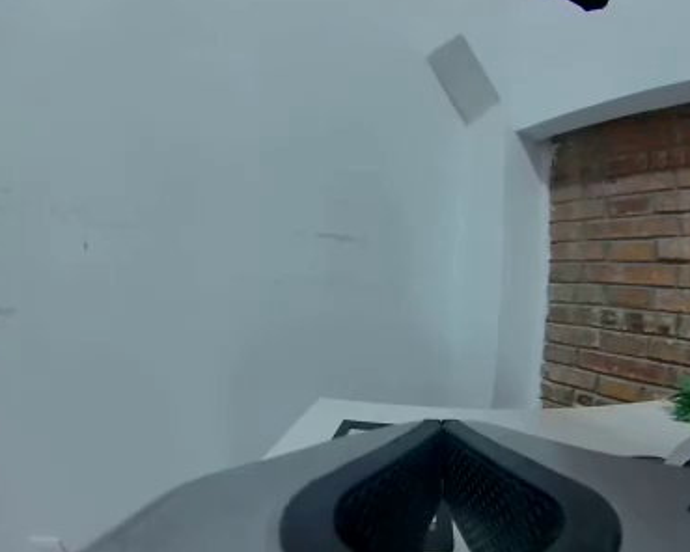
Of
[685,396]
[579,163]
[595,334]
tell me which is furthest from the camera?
[579,163]

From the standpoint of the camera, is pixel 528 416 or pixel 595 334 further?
pixel 595 334

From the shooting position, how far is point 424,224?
2.264 ft

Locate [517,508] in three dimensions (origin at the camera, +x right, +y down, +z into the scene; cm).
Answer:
(4.1, 6.3, 5.2)

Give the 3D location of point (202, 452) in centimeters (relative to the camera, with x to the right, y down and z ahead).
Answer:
(-30.1, 33.7, 51.2)

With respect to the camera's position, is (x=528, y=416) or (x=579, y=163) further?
(x=579, y=163)

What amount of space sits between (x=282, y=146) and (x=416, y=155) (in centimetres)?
33.2

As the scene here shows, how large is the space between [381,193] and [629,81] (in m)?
0.629

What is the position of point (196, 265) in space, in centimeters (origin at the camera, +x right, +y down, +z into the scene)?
(-27.2, -1.9, 52.1)

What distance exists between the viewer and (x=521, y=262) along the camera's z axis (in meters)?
0.628

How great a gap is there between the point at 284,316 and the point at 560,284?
2.316ft

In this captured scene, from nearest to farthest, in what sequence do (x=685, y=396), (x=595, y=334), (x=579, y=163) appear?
(x=685, y=396), (x=595, y=334), (x=579, y=163)

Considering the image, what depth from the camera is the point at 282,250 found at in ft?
1.889

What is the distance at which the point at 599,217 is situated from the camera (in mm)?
512

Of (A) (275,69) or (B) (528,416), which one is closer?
(B) (528,416)

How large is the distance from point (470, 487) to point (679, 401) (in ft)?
1.798

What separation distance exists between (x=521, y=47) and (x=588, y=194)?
494mm

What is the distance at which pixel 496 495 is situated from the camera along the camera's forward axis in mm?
60

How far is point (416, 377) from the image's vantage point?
0.684 m

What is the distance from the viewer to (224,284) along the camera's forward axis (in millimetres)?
539

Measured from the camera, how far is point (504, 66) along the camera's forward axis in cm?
60.6

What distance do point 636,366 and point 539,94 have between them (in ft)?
2.452

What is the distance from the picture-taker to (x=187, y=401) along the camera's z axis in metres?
0.509
